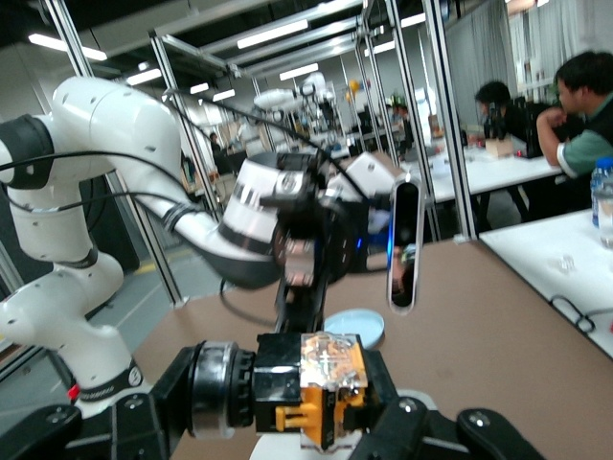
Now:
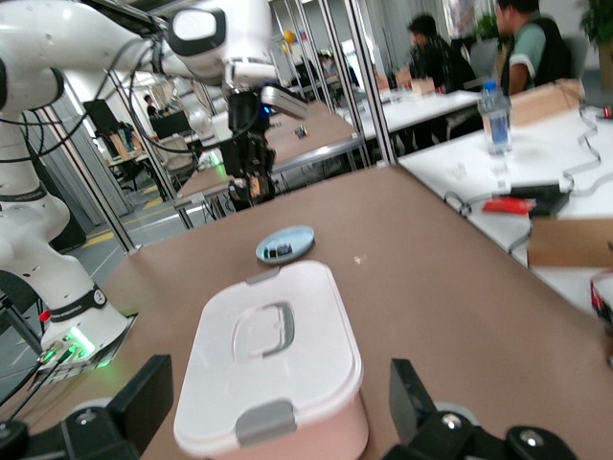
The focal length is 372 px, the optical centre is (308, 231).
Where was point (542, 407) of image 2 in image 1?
out of view
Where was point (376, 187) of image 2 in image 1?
[457, 269]
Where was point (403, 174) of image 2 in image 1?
[489, 256]
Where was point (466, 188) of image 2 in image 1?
[581, 291]
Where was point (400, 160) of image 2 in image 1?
[482, 236]
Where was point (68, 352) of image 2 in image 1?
hidden
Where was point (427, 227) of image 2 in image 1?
[534, 343]
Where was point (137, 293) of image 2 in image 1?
hidden
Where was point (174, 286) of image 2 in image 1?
hidden
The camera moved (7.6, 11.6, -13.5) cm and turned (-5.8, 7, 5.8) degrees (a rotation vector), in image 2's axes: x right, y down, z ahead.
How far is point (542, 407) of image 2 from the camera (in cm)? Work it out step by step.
In image 1: out of view, so can't triangulate
Depth by eye: about 46.6 cm
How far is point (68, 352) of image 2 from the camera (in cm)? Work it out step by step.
In image 1: hidden, so can't triangulate
Depth by eye: about 88.8 cm
